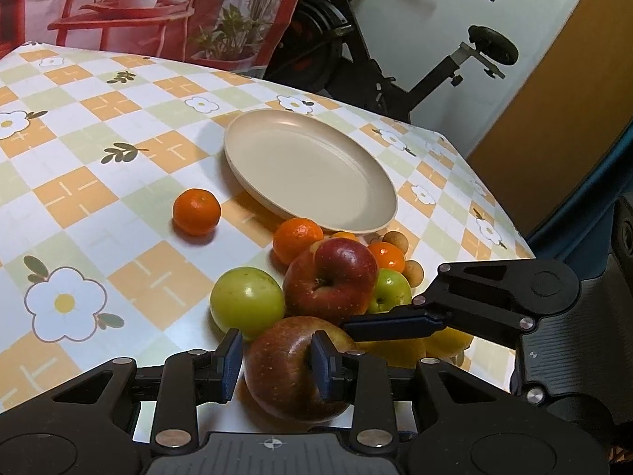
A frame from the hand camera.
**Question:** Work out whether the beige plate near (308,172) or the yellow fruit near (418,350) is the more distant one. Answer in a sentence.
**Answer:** Seen from the camera, of the beige plate near (308,172) and the yellow fruit near (418,350) the further one is the beige plate.

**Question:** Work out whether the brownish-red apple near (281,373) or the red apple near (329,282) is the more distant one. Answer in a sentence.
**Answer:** Seen from the camera, of the brownish-red apple near (281,373) and the red apple near (329,282) the further one is the red apple.

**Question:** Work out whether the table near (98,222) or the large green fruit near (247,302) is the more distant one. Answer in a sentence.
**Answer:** Seen from the camera, of the table near (98,222) and the large green fruit near (247,302) the further one is the table.

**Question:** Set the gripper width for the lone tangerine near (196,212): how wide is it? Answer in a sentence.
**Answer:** The breadth of the lone tangerine near (196,212) is about 3.7 centimeters.

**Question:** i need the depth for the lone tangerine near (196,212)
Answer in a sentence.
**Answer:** From the look of it, the lone tangerine near (196,212) is 24.6 centimeters from the camera.

